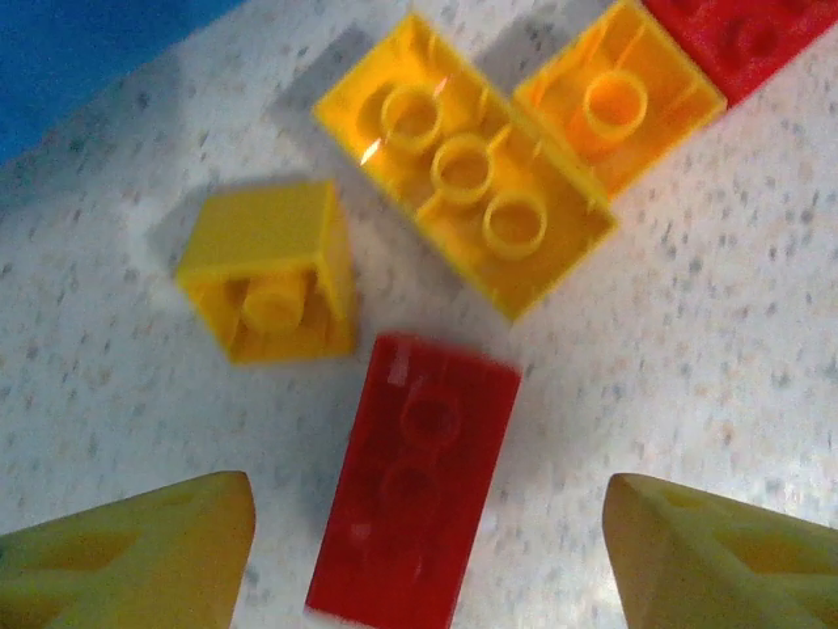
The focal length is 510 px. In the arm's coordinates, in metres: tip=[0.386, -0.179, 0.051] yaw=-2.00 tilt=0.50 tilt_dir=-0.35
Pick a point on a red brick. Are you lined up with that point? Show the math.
Red brick: pixel (417, 485)
Spot straight below the gripper: (429, 475)
Gap right in the image ≈ -0.002 m
Gap up in the image ≈ -0.002 m
Image right, in the arm's axes = (cos(yaw), sin(yaw)) = (cos(-2.00), sin(-2.00)) = (-0.416, -0.909)
Image up, in the arm's axes = (-sin(yaw), cos(yaw)) = (0.909, -0.416)
Move = gap right × image right + gap up × image up = -0.002 × (-0.416, -0.909) + (-0.002) × (0.909, -0.416) = (-0.001, 0.003) m
Goal = tip + move = (0.386, -0.179) + (-0.001, 0.003) = (0.385, -0.176) m
Length of the move = √((-0.001)² + 0.003²) = 0.003 m
Lined up (within 0.02 m)? 0.003 < 0.02, so yes
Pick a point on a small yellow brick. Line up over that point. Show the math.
Small yellow brick: pixel (269, 269)
Spot straight below the gripper: (429, 475)
Gap right in the image ≈ -0.032 m
Gap up in the image ≈ 0.044 m
Image right, in the arm's axes = (cos(yaw), sin(yaw)) = (cos(-2.00), sin(-2.00)) = (-0.416, -0.909)
Image up, in the arm's axes = (-sin(yaw), cos(yaw)) = (0.909, -0.416)
Move = gap right × image right + gap up × image up = -0.032 × (-0.416, -0.909) + 0.044 × (0.909, -0.416) = (0.053, 0.011) m
Goal = tip + move = (0.386, -0.179) + (0.053, 0.011) = (0.439, -0.168) m
Length of the move = √(0.053² + 0.011²) = 0.054 m
Already lined up (within 0.02 m)? 0.054 ≥ 0.02, so no
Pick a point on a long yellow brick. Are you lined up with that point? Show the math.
Long yellow brick: pixel (465, 171)
Spot straight below the gripper: (429, 475)
Gap right in the image ≈ 0.008 m
Gap up in the image ≈ 0.066 m
Image right, in the arm's axes = (cos(yaw), sin(yaw)) = (cos(-2.00), sin(-2.00)) = (-0.416, -0.909)
Image up, in the arm's axes = (-sin(yaw), cos(yaw)) = (0.909, -0.416)
Move = gap right × image right + gap up × image up = 0.008 × (-0.416, -0.909) + 0.066 × (0.909, -0.416) = (0.057, -0.035) m
Goal = tip + move = (0.386, -0.179) + (0.057, -0.035) = (0.443, -0.214) m
Length of the move = √(0.057² + (-0.035)²) = 0.067 m
Lined up (within 0.02 m)? 0.067 ≥ 0.02, so no
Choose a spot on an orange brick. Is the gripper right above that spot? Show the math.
Orange brick: pixel (616, 98)
Spot straight below the gripper: (429, 475)
Gap right in the image ≈ 0.040 m
Gap up in the image ≈ 0.081 m
Image right, in the arm's axes = (cos(yaw), sin(yaw)) = (cos(-2.00), sin(-2.00)) = (-0.416, -0.909)
Image up, in the arm's axes = (-sin(yaw), cos(yaw)) = (0.909, -0.416)
Move = gap right × image right + gap up × image up = 0.040 × (-0.416, -0.909) + 0.081 × (0.909, -0.416) = (0.057, -0.070) m
Goal = tip + move = (0.386, -0.179) + (0.057, -0.070) = (0.443, -0.249) m
Length of the move = √(0.057² + (-0.070)²) = 0.090 m
Lined up (within 0.02 m)? 0.090 ≥ 0.02, so no
